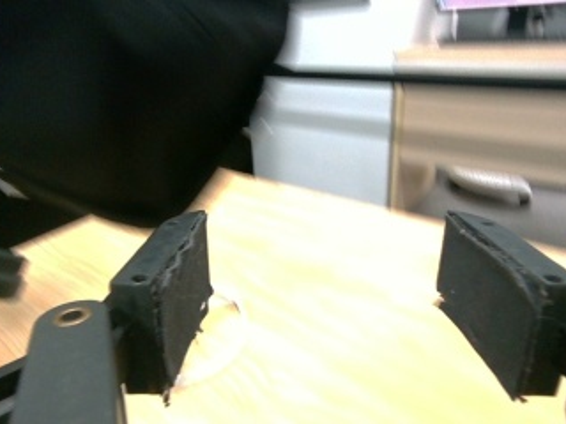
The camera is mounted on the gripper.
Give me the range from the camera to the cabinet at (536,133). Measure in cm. 121.1
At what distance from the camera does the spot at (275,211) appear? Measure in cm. 61.9
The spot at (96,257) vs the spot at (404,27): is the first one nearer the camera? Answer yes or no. Yes
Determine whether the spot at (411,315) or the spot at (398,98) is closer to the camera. spot at (411,315)
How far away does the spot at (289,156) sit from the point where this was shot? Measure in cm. 170.4
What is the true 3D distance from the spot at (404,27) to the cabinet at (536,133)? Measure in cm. 61.6
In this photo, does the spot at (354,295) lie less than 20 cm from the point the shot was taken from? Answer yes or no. No
